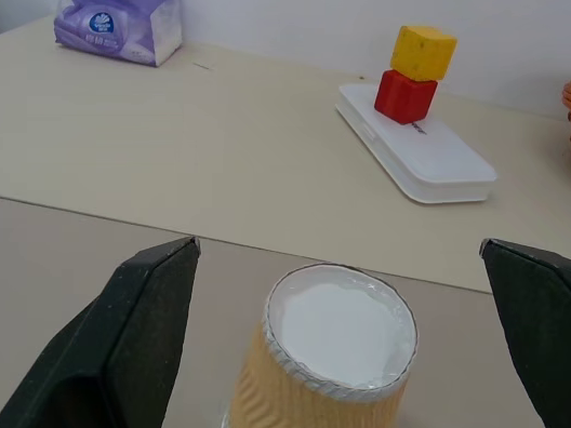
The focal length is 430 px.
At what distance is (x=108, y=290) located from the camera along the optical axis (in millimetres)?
72

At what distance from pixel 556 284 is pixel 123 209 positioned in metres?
0.296

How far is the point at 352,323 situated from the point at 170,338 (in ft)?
0.257

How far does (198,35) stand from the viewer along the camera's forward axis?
2.124 feet

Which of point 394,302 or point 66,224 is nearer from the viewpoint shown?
point 394,302

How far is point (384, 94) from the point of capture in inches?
17.72

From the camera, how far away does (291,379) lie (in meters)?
0.135

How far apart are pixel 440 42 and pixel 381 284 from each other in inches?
13.43

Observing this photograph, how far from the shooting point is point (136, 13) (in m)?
0.532

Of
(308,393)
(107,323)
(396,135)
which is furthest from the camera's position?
(396,135)

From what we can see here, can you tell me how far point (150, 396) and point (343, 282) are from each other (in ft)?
0.326

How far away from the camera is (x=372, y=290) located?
0.523 feet

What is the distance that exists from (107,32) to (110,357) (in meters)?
0.574

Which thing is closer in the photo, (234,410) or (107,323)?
(107,323)

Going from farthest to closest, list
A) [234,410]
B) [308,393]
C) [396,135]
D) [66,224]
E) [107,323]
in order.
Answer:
1. [396,135]
2. [66,224]
3. [234,410]
4. [308,393]
5. [107,323]

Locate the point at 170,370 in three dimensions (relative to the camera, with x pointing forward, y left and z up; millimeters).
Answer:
(82, 22, -30)

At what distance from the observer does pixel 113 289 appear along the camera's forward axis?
0.072 meters

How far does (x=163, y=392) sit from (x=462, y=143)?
42.0cm

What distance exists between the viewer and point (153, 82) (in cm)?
51.9

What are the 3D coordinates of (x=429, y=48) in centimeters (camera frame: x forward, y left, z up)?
(41.7, -14.1, 16.3)

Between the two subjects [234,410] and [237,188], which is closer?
[234,410]

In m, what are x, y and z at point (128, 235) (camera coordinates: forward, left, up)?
(0.296, 0.106, -0.014)

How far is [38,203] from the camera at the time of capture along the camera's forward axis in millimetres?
310
